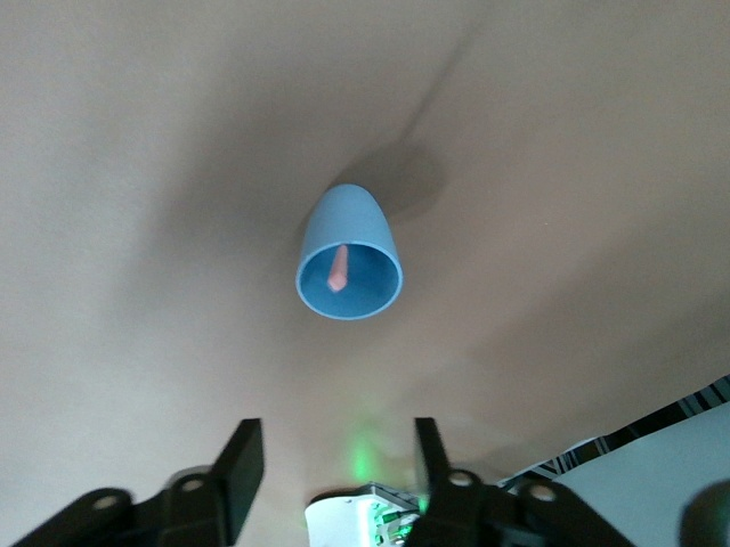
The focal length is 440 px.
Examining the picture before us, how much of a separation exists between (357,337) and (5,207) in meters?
0.359

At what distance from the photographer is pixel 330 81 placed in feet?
1.083

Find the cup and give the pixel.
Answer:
(348, 256)

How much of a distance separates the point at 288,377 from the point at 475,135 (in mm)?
366

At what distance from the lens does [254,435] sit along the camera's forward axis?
0.149 metres

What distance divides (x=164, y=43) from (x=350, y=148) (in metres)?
0.153

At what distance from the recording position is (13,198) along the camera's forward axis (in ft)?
1.236

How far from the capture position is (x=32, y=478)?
689mm

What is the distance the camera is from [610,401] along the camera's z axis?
64.5 cm

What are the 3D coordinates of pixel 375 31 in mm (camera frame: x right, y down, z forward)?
(6, -173, 310)

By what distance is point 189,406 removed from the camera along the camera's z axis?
587 mm

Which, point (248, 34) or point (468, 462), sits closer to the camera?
point (248, 34)

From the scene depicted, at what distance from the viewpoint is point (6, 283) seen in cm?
43.5

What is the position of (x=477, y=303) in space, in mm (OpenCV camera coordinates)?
(123, 32, 495)

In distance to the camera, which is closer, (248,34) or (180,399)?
(248,34)

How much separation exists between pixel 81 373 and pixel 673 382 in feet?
2.583

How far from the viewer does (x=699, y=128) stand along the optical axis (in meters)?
0.372

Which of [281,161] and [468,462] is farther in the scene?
[468,462]
